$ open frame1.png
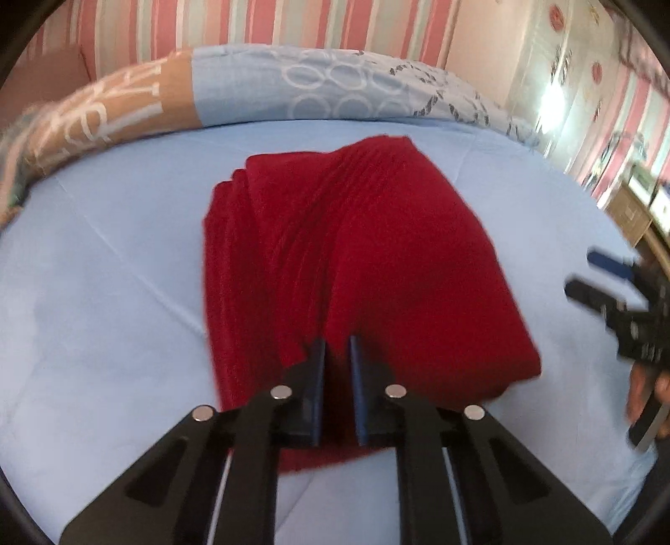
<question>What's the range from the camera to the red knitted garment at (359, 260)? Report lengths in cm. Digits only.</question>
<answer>14.6</answer>
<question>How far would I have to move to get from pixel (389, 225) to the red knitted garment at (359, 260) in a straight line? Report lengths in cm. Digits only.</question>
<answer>3.3</answer>
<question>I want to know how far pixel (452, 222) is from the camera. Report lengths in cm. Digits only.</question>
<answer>15.9</answer>
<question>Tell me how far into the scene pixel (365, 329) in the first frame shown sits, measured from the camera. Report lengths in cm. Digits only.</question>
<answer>12.9</answer>
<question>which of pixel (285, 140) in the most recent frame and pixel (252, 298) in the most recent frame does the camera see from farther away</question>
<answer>pixel (285, 140) in the most recent frame</answer>
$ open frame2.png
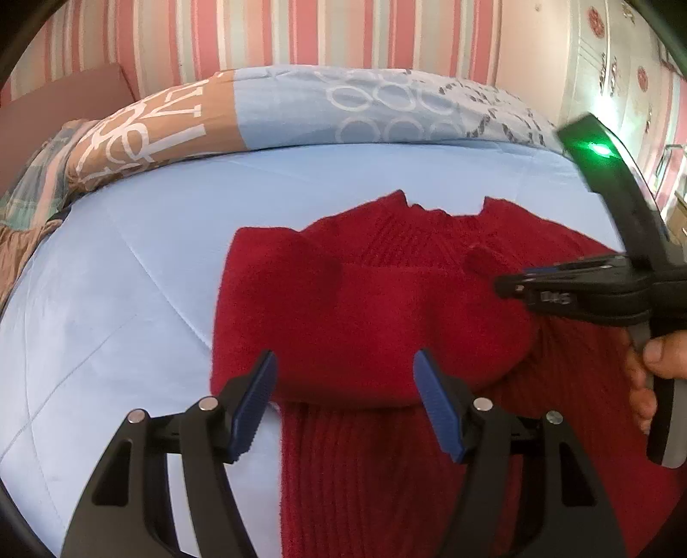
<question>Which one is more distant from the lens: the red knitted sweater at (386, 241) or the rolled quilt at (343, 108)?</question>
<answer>rolled quilt</answer>
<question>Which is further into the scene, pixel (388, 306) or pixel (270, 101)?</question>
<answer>pixel (270, 101)</answer>
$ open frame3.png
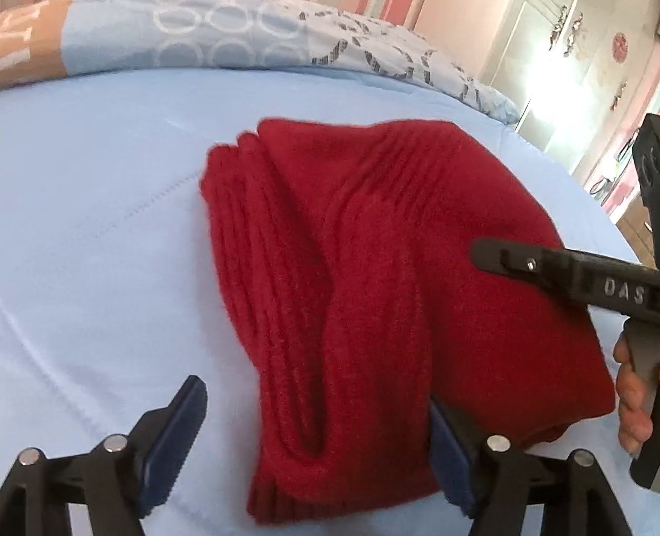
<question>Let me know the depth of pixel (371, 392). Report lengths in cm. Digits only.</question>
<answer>9.9</answer>
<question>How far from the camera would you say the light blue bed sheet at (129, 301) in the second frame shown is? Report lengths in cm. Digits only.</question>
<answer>21.1</answer>
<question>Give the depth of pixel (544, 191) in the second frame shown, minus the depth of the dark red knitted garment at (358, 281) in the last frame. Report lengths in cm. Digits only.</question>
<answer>27.8</answer>
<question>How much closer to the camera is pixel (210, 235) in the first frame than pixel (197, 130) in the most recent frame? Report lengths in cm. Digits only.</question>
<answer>10.5</answer>
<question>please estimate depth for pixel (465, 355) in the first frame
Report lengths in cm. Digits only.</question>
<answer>12.3</answer>
